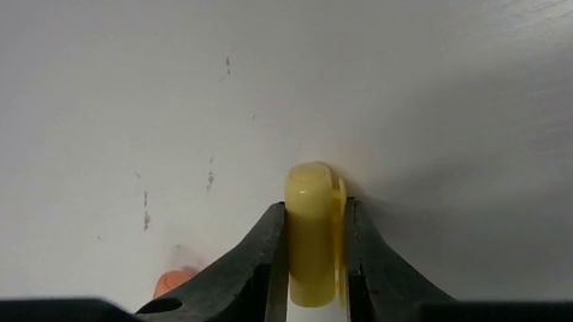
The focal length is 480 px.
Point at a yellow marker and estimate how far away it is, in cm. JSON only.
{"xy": [313, 192], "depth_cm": 13.6}
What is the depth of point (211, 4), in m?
0.159
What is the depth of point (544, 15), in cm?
11.3
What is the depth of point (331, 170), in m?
0.150
